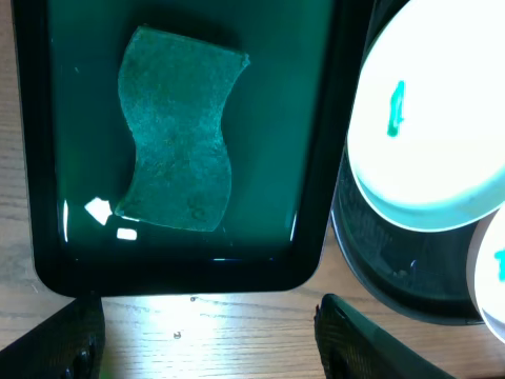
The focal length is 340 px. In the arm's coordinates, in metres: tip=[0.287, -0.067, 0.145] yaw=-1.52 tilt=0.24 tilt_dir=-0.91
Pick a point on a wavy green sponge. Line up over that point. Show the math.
Wavy green sponge: pixel (178, 142)
Going straight down, the gripper lands at: (169, 182)
Gap right in the picture ≈ 0.005 m
Gap up in the picture ≈ 0.025 m
Picture right, in the arm's axes = (cos(yaw), sin(yaw)) = (cos(-1.52), sin(-1.52)) = (0.051, -0.999)
Picture up, in the arm's axes = (-sin(yaw), cos(yaw)) = (0.999, 0.051)
Move = gap right × picture right + gap up × picture up = 0.005 × (0.051, -0.999) + 0.025 × (0.999, 0.051) = (0.025, -0.004) m
Target = tip + move = (0.287, -0.067) + (0.025, -0.004) = (0.312, -0.071) m
Distance to move = √(0.025² + (-0.004)²) = 0.025 m
Already lined up (within 0.02 m)? 0.025 ≥ 0.02, so no
